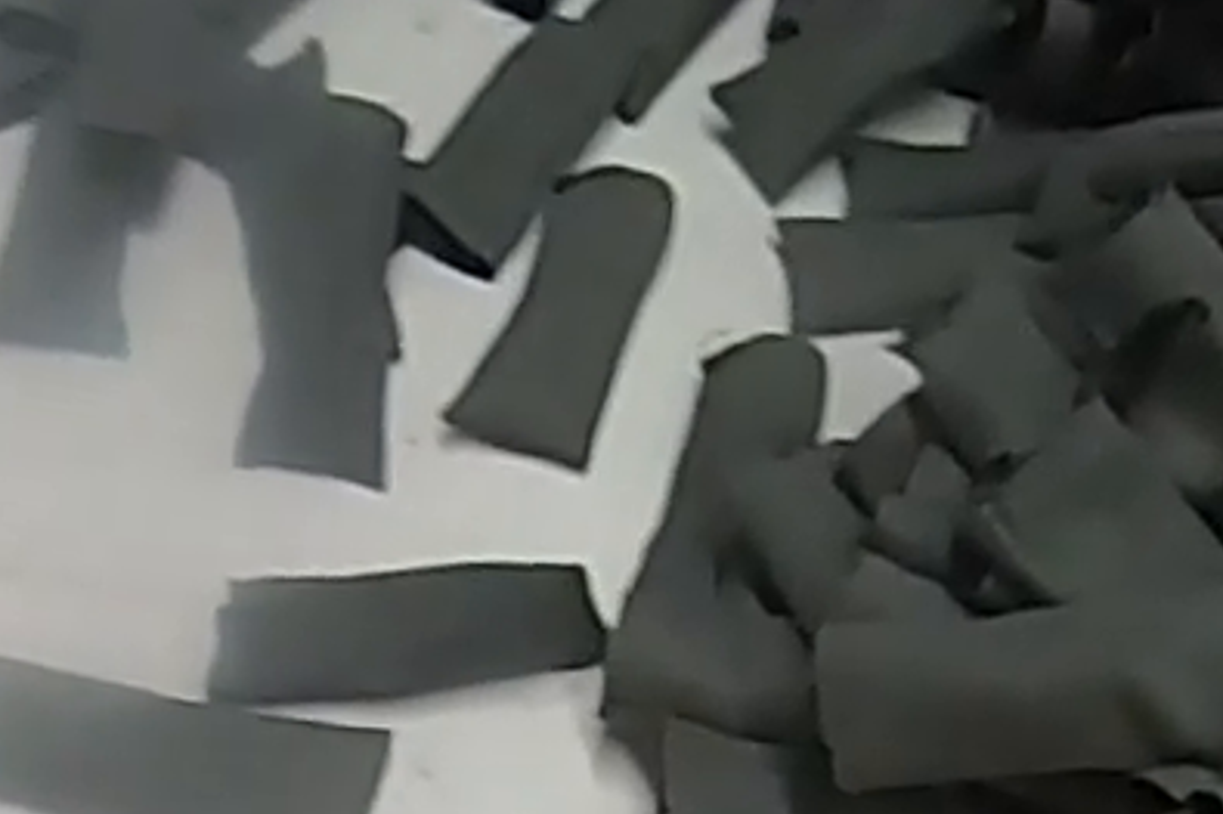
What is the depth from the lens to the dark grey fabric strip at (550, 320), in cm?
59.1
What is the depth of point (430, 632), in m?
0.517
